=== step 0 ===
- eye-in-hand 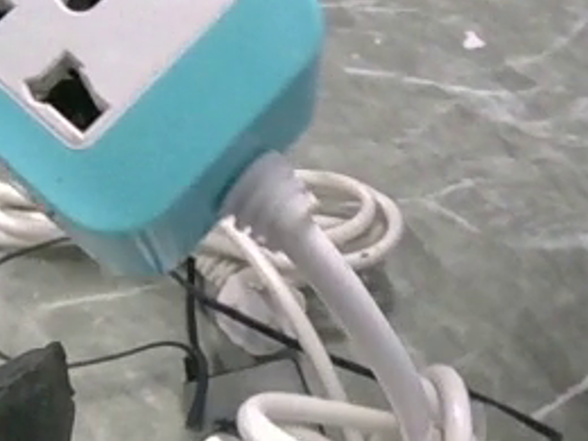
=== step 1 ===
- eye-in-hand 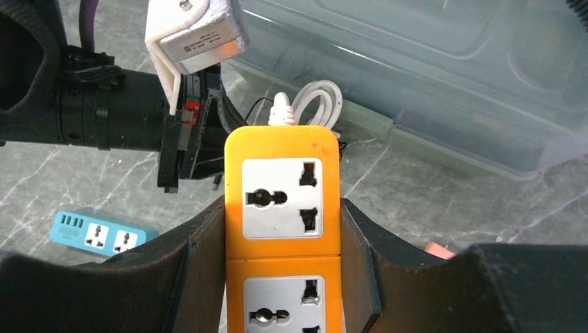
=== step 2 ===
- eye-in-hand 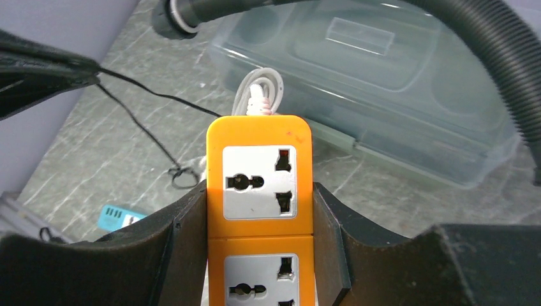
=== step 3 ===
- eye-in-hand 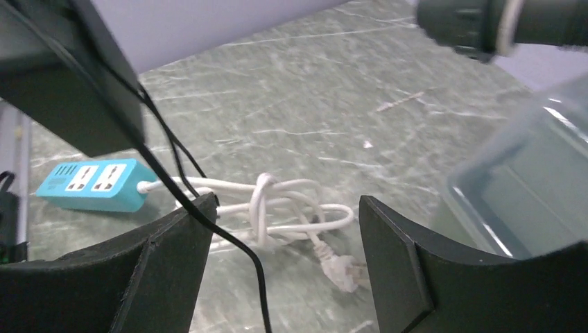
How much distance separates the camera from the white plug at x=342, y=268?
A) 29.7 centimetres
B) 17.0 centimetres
A)
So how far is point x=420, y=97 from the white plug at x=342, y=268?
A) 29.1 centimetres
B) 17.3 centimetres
A)
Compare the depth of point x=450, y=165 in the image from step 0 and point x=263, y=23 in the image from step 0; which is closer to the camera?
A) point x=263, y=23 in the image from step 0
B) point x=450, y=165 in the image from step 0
A)
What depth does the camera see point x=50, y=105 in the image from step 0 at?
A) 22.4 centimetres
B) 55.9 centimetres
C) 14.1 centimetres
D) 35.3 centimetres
C)
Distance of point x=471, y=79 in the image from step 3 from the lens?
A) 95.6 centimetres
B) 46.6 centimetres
B)
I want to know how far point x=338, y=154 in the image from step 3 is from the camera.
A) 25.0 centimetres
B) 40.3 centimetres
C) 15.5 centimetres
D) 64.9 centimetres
B)
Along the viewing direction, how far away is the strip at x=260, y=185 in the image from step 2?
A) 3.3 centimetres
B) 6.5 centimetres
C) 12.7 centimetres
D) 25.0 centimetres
C)
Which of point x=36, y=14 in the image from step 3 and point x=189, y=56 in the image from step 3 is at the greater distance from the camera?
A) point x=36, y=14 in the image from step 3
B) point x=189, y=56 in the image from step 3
B)
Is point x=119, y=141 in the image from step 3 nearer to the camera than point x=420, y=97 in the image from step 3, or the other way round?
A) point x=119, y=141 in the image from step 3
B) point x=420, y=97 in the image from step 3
A)
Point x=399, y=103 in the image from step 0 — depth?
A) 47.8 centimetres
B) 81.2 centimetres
A)
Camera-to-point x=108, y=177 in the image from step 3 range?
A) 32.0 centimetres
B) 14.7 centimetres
A)
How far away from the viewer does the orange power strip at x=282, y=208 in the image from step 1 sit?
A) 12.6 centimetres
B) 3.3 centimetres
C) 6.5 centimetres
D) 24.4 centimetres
A)
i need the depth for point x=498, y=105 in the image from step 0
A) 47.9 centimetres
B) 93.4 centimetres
A)
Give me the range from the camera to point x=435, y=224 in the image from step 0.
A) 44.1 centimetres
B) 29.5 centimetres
A)
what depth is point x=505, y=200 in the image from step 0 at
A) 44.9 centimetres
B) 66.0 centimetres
A)
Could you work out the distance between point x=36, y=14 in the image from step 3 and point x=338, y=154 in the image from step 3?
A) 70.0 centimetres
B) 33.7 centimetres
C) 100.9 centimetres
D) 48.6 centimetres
B)
